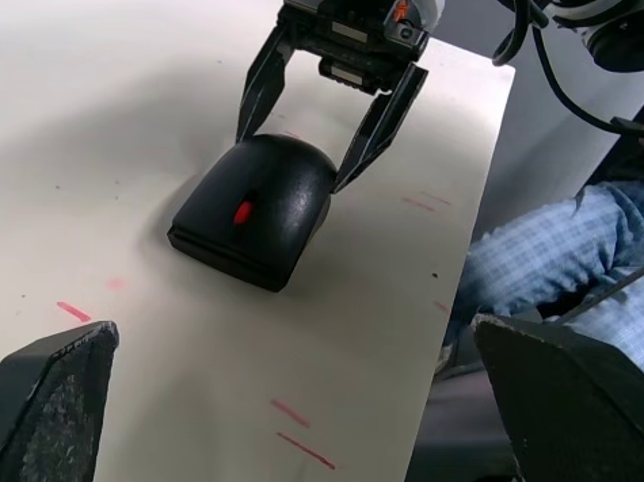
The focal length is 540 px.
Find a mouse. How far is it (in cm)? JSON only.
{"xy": [252, 214], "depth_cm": 23.8}
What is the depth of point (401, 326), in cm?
23.8
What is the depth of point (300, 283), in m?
0.24
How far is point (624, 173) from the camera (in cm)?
99.5
